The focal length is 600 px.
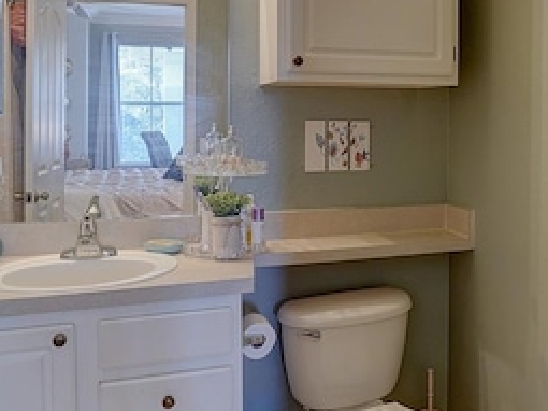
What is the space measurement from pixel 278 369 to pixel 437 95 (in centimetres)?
121

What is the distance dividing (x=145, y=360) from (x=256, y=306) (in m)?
0.58

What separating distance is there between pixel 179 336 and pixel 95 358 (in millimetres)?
212

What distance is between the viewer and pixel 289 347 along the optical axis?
85.9 inches

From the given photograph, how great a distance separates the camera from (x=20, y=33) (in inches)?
82.3

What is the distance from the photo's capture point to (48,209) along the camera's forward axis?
2193mm

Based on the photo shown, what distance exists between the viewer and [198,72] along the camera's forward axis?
218 centimetres

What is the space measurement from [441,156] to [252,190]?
2.52ft

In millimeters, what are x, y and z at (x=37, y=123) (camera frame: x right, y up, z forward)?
(-755, 286, 2153)

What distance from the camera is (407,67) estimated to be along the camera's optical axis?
1.95 m

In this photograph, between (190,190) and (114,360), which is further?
(190,190)

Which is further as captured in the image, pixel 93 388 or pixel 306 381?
pixel 306 381

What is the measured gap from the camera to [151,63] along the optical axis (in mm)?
2162

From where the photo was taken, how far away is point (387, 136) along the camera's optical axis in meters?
2.34

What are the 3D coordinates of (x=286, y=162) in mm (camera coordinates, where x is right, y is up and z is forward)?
(62, 170, 2293)

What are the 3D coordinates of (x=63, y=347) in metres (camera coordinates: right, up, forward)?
(-0.52, -0.35, 1.75)

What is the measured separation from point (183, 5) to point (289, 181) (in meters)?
0.74

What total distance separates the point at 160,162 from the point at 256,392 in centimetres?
91

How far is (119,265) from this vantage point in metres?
2.07

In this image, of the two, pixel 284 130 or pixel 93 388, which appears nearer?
pixel 93 388

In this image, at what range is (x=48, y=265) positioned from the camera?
6.74 ft
